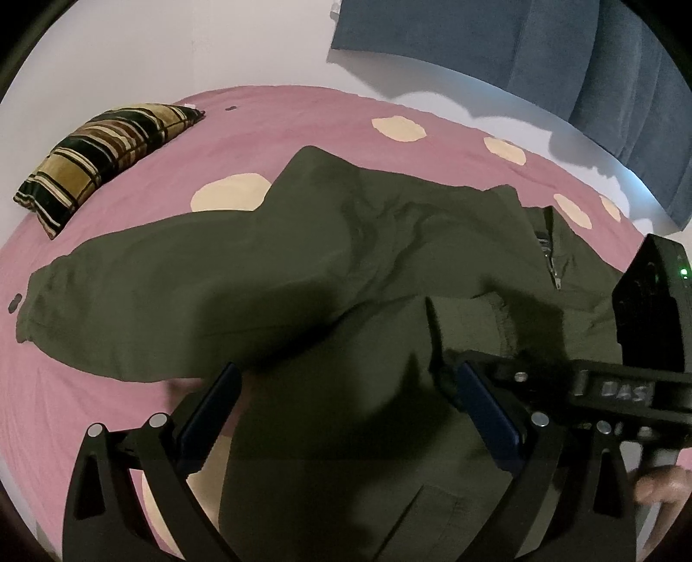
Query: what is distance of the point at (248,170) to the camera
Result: About 30.0 centimeters from the camera.
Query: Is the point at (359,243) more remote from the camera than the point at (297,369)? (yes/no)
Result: yes
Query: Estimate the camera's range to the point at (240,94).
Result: Its depth is about 50.8 centimeters.
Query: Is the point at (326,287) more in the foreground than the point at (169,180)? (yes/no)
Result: yes
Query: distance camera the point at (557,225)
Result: That's 30.4 centimeters.
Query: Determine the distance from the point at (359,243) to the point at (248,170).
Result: Looks like 20.8 centimeters.
